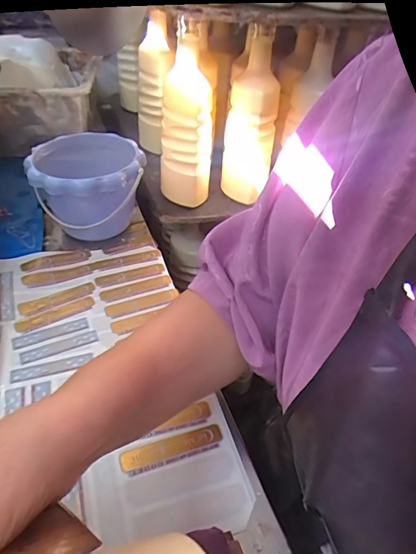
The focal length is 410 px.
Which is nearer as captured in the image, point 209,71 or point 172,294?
point 172,294

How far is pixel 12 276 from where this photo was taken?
54.9cm

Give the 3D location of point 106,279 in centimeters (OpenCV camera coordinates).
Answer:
(-13.8, 0.4, 56.4)

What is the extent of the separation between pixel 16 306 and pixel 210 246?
289 millimetres

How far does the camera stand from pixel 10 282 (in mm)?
543

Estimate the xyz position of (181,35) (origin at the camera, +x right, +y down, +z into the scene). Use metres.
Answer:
(-0.035, -0.325, 0.556)

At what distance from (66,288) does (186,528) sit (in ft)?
1.089

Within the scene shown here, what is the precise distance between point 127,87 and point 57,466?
97.8 centimetres

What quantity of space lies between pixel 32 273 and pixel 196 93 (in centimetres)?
33.1

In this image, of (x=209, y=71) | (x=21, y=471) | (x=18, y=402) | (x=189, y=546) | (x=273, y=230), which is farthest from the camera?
(x=209, y=71)

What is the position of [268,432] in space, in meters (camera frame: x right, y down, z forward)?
(0.061, 0.158, 0.421)

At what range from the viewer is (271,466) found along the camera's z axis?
0.410m

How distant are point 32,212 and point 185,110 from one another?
317mm

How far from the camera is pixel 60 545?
7.44 inches

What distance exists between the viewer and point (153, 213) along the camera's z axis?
0.915 m

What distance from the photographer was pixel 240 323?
0.336 metres

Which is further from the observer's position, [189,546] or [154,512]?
[154,512]

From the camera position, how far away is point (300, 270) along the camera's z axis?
0.278 m

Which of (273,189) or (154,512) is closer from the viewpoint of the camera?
(273,189)

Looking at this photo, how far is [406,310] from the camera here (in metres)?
0.222

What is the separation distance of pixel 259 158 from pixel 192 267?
23.3cm

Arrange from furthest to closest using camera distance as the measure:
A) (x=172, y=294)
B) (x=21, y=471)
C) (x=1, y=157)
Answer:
1. (x=1, y=157)
2. (x=172, y=294)
3. (x=21, y=471)

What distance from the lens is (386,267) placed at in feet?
0.786
